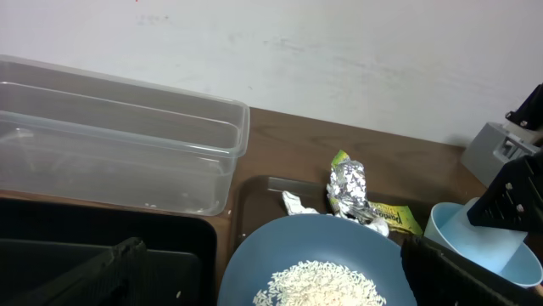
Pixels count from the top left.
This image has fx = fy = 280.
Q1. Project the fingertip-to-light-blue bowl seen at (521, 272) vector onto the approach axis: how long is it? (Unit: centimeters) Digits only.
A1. 14.6

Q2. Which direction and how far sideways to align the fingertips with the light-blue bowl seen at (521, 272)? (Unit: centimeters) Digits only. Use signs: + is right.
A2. +27.7

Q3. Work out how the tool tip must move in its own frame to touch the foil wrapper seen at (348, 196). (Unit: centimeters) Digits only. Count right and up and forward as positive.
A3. [+9.7, -13.7, +22.9]

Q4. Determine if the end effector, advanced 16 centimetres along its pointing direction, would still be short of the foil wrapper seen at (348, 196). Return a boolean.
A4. True

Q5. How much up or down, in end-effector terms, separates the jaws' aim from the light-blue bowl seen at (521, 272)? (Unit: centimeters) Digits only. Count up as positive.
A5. -18.1

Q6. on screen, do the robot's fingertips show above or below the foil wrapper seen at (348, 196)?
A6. Below

